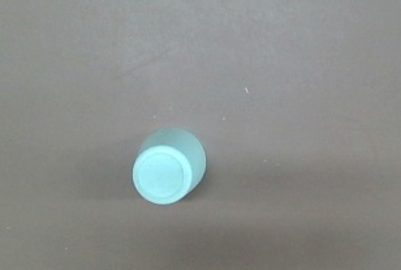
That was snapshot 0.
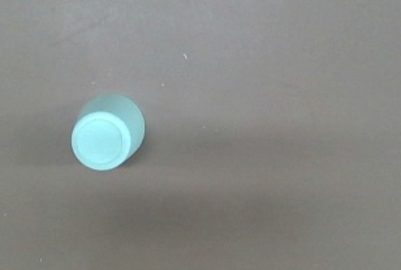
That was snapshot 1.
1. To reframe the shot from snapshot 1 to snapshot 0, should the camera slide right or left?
Left
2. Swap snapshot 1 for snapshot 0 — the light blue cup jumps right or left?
Right
